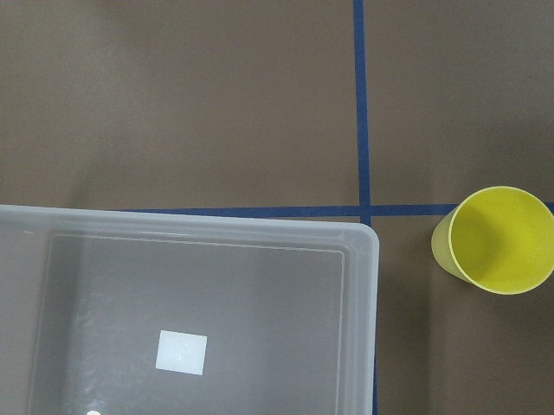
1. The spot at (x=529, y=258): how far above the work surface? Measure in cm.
4.5
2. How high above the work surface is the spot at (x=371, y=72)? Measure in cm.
0.0
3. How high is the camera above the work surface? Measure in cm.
35.7
